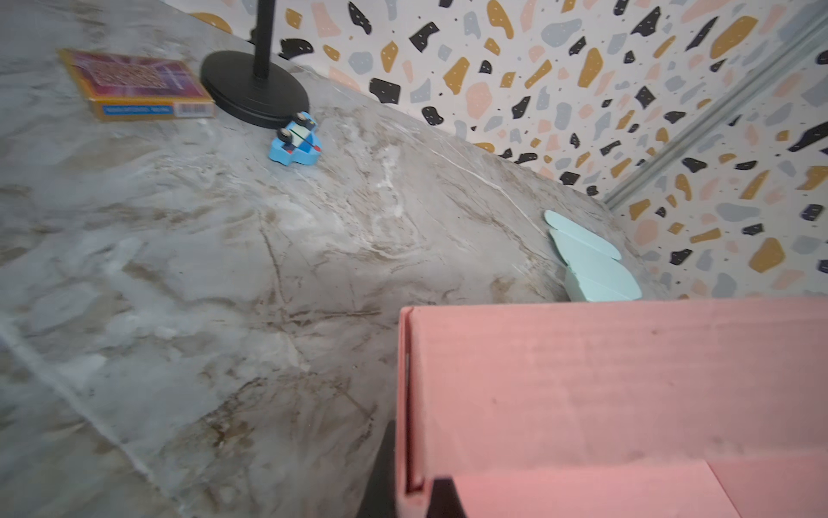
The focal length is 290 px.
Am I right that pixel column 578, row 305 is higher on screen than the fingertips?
Yes.
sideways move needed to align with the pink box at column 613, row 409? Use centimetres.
4.1 cm right to line up with the pink box at column 613, row 409.
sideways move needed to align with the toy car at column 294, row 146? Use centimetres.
11.5 cm left to line up with the toy car at column 294, row 146.
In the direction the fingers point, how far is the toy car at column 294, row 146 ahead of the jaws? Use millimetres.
Approx. 265 mm.
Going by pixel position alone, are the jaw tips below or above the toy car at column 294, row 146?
The jaw tips appear below the toy car at column 294, row 146 in the frame.
